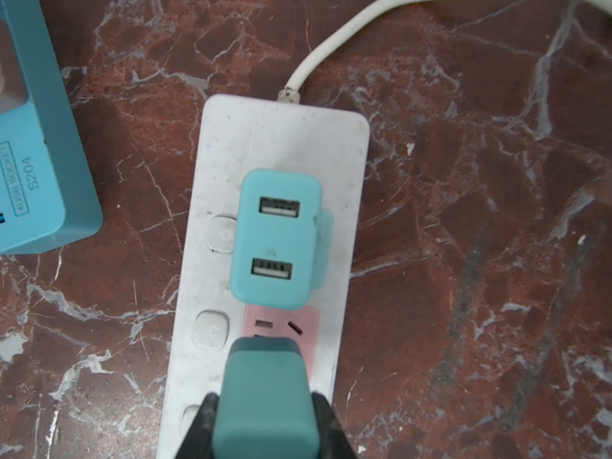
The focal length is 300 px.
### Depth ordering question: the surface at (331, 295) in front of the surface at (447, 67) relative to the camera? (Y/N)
Y

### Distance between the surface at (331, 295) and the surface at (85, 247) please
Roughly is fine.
14 centimetres

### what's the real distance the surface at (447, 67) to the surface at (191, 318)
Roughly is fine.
18 centimetres

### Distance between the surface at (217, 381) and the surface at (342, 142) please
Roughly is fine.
12 centimetres

